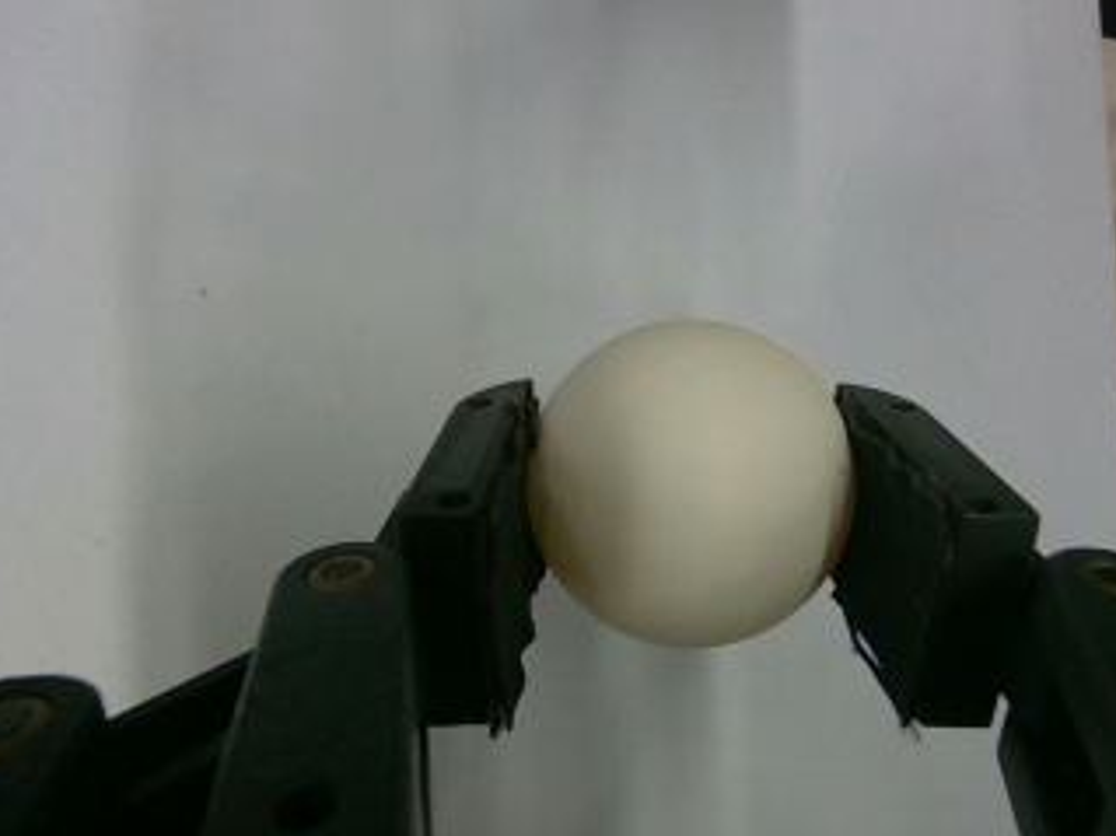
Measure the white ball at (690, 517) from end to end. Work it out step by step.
True span ≈ 3.5 cm
Edges: (690, 323), (690, 645)
Span in the image = 645 - 323 = 322 px
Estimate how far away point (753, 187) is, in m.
0.16
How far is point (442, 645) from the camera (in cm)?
7.0
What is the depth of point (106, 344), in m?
0.15
